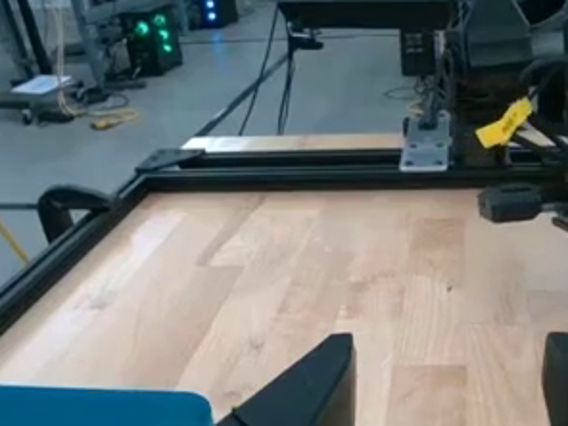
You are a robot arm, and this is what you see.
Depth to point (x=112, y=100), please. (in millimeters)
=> Maybe 4526 millimeters.
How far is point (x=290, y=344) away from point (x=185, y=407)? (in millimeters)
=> Close to 145 millimeters.
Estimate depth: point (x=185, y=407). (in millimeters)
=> About 309 millimeters from the camera.
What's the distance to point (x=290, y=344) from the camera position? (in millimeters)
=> 444 millimeters, roughly.
